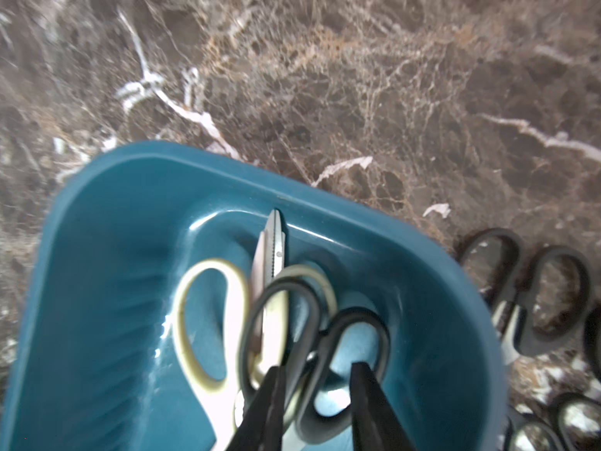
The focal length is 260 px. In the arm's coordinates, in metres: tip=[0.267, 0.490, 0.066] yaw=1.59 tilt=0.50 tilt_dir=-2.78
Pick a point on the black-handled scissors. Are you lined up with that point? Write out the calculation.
Black-handled scissors: pixel (315, 337)
Going straight down, the gripper lands at: (323, 351)
Gap right in the picture ≈ -0.003 m
Gap up in the picture ≈ 0.006 m
Picture right, in the arm's axes = (cos(yaw), sin(yaw)) = (cos(1.59), sin(1.59)) = (-0.019, 1.000)
Picture up, in the arm's axes = (-sin(yaw), cos(yaw)) = (-1.000, -0.019)
Move = gap right * picture right + gap up * picture up = -0.003 * (-0.019, 1.000) + 0.006 * (-1.000, -0.019) = (-0.006, -0.003) m
Target = tip + move = (0.267, 0.490) + (-0.006, -0.003) = (0.261, 0.487) m
Distance to move = sqrt((-0.006)^2 + (-0.003)^2) = 0.007 m
Lined up (within 0.02 m)? 0.007 < 0.02, so yes
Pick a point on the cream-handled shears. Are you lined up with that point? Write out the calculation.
Cream-handled shears: pixel (235, 313)
Going straight down, the gripper lands at: (323, 351)
Gap right in the picture ≈ -0.045 m
Gap up in the picture ≈ 0.013 m
Picture right, in the arm's axes = (cos(yaw), sin(yaw)) = (cos(1.59), sin(1.59)) = (-0.019, 1.000)
Picture up, in the arm's axes = (-sin(yaw), cos(yaw)) = (-1.000, -0.019)
Move = gap right * picture right + gap up * picture up = -0.045 * (-0.019, 1.000) + 0.013 * (-1.000, -0.019) = (-0.012, -0.045) m
Target = tip + move = (0.267, 0.490) + (-0.012, -0.045) = (0.255, 0.445) m
Distance to move = sqrt((-0.012)^2 + (-0.045)^2) = 0.047 m
Lined up (within 0.02 m)? 0.047 >= 0.02, so no
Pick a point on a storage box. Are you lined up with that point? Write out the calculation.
Storage box: pixel (104, 282)
Going straight down, the gripper lands at: (323, 351)
Gap right in the picture ≈ -0.099 m
Gap up in the picture ≈ 0.029 m
Picture right, in the arm's axes = (cos(yaw), sin(yaw)) = (cos(1.59), sin(1.59)) = (-0.019, 1.000)
Picture up, in the arm's axes = (-sin(yaw), cos(yaw)) = (-1.000, -0.019)
Move = gap right * picture right + gap up * picture up = -0.099 * (-0.019, 1.000) + 0.029 * (-1.000, -0.019) = (-0.027, -0.100) m
Target = tip + move = (0.267, 0.490) + (-0.027, -0.100) = (0.240, 0.390) m
Distance to move = sqrt((-0.027)^2 + (-0.100)^2) = 0.104 m
Lined up (within 0.02 m)? 0.104 >= 0.02, so no
